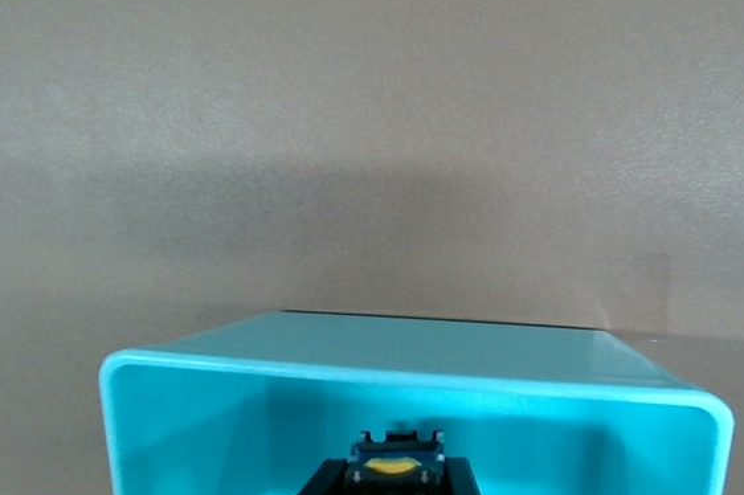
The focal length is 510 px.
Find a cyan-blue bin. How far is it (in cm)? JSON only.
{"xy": [575, 432], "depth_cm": 18.5}
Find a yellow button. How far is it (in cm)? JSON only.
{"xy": [389, 466], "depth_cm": 14.5}
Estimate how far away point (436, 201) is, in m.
0.17
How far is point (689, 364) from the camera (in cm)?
17.5
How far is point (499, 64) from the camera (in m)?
0.16
